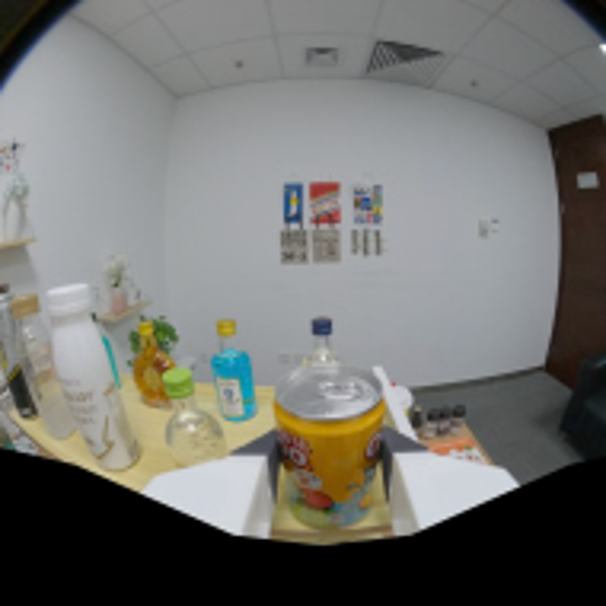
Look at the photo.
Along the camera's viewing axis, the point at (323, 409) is 0.10 m out.
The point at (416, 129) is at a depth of 1.67 m.
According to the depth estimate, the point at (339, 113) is 1.68 m from the camera.
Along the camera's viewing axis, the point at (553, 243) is 1.76 m out.
